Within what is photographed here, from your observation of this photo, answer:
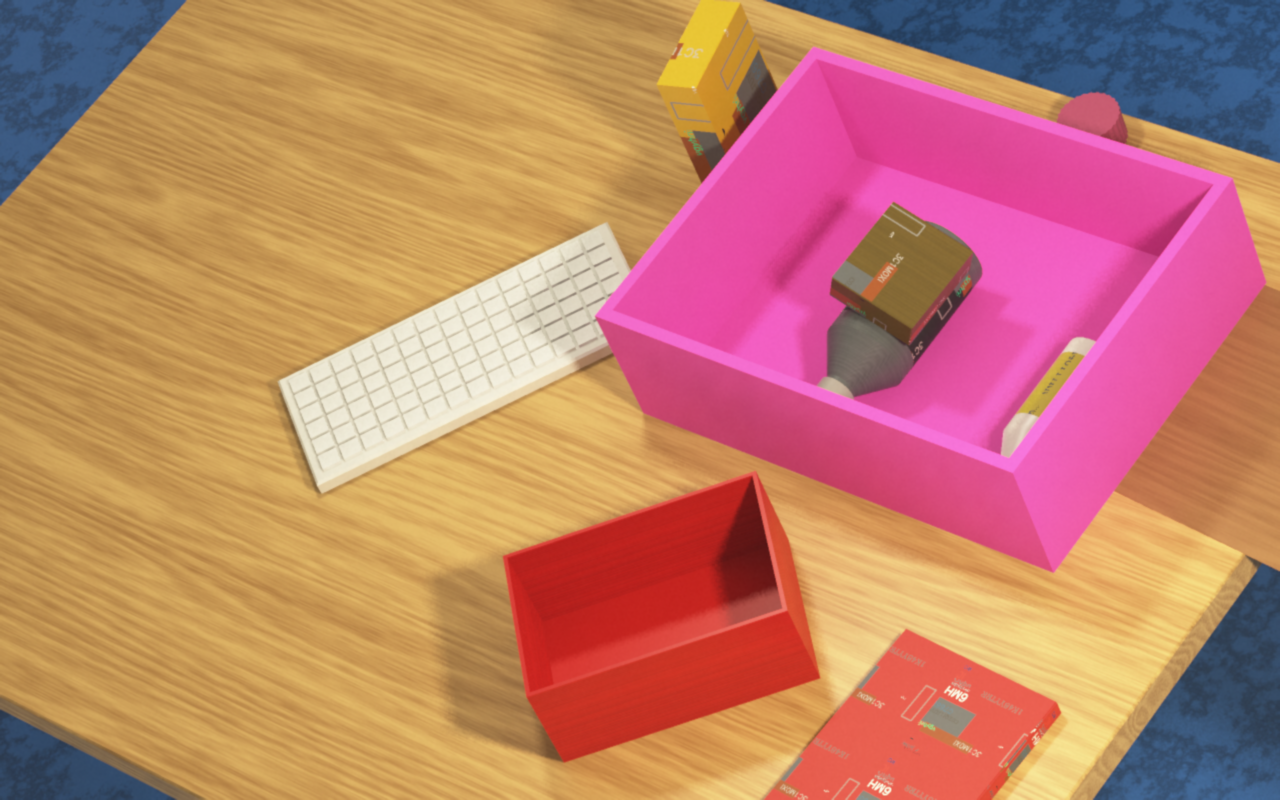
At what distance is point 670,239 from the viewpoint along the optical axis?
334.8 cm

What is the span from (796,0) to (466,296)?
4.499 ft

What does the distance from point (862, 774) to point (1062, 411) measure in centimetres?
29.9

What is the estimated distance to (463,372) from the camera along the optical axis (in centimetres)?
347.4

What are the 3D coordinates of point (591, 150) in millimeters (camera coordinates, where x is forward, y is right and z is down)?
(3617, -41, -209)

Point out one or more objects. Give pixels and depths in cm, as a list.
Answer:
- bin (659,617): 326.0 cm

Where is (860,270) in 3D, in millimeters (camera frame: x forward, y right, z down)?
(3280, 168, -99)

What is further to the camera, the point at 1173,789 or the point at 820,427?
the point at 1173,789

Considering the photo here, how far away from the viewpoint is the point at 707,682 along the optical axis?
10.372 feet

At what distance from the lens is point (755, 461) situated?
10.940 feet

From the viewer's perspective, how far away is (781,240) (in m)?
3.461

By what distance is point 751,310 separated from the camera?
343.5cm

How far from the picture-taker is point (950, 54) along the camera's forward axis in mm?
4679

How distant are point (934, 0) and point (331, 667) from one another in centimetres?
164.4

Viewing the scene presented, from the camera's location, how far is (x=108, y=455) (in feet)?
11.707

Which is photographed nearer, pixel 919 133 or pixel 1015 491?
pixel 1015 491

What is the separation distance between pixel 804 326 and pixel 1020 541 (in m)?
0.327

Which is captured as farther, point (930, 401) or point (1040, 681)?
point (930, 401)
